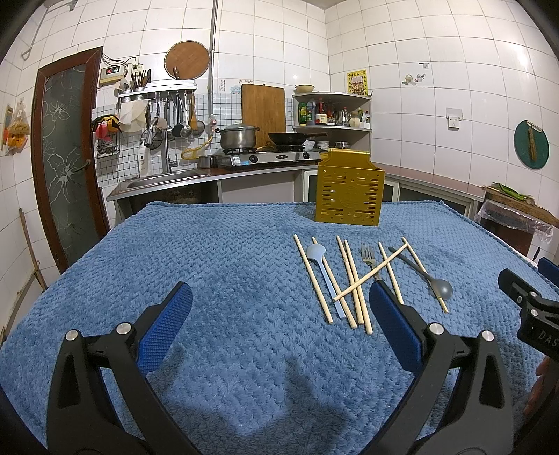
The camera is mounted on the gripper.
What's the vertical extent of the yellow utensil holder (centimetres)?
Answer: It's 14.8 cm tall.
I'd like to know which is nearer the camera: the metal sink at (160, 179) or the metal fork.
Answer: The nearer one is the metal fork.
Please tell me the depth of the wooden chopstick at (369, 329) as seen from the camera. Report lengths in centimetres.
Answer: It's roughly 19.9 cm from the lens.
